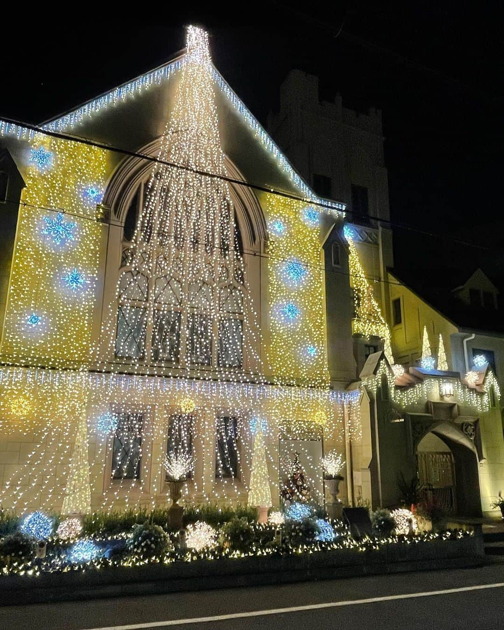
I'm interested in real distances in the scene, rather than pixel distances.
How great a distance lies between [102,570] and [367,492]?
9.77 m

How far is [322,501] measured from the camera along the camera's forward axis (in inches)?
676

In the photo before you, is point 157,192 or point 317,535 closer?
point 317,535

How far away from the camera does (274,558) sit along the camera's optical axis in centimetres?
1064

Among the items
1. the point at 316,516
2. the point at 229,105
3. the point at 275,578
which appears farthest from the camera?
the point at 229,105

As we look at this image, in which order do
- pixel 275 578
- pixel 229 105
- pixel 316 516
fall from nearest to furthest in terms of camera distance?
1. pixel 275 578
2. pixel 316 516
3. pixel 229 105

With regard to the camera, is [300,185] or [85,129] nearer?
[85,129]

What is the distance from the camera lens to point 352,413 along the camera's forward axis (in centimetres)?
1795

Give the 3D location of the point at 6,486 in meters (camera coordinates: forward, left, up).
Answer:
(13.41, 6.60, -4.62)

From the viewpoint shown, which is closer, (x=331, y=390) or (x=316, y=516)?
(x=316, y=516)

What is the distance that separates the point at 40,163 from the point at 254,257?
7899 millimetres

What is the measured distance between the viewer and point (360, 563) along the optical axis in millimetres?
11336

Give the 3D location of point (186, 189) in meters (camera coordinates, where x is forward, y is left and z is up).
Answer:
(18.36, 2.40, 4.61)

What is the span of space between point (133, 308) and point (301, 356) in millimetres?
6281

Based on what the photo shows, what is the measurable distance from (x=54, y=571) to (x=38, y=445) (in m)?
5.47

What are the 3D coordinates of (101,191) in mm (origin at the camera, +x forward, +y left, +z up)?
(16656, 5026, 4138)

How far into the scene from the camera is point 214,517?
594 inches

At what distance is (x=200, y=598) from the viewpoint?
9156 millimetres

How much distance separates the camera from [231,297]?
18219 millimetres

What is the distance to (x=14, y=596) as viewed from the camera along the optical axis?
8.75 metres

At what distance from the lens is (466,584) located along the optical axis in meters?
10.2

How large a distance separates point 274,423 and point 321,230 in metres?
8.01

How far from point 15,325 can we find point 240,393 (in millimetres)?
7330
